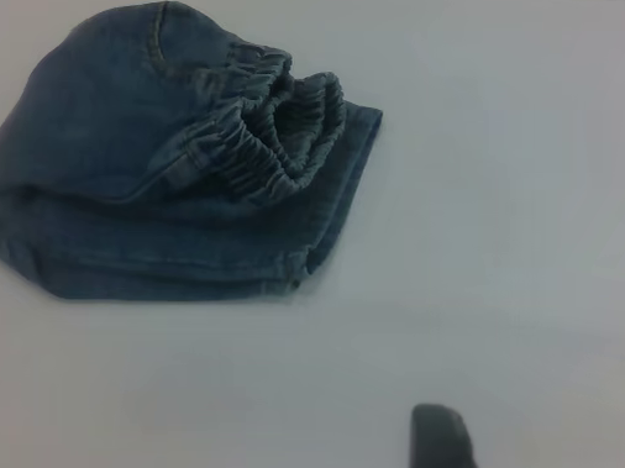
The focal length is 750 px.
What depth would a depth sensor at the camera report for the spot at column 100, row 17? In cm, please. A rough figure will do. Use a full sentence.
In this image, the depth of the spot at column 100, row 17 is roughly 60cm.

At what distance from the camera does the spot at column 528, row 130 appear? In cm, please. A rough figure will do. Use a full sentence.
In this image, the depth of the spot at column 528, row 130 is roughly 61cm.

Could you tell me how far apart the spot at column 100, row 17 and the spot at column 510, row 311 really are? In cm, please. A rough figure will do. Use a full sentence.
The straight-line distance between the spot at column 100, row 17 and the spot at column 510, row 311 is 39cm.

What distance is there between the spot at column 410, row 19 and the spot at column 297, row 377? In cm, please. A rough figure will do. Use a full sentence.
The actual distance between the spot at column 410, row 19 and the spot at column 297, row 377 is close to 38cm.

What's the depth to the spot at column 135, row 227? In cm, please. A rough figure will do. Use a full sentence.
The camera is separated from the spot at column 135, row 227 by 53cm.

